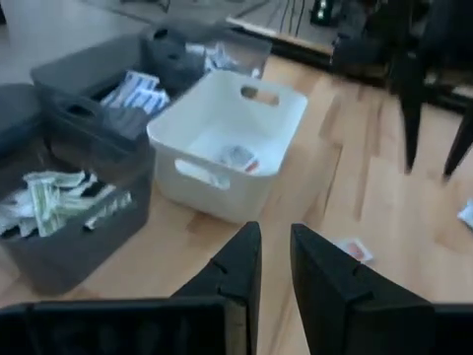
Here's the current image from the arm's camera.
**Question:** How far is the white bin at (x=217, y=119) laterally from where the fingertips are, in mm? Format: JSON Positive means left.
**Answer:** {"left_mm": 52}

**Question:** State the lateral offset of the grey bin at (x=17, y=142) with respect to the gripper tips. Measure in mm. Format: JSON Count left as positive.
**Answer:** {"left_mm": 259}

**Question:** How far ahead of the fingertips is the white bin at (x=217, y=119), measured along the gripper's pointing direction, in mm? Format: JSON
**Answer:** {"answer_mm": 315}

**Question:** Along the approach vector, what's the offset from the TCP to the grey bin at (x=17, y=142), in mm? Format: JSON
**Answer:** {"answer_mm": 233}

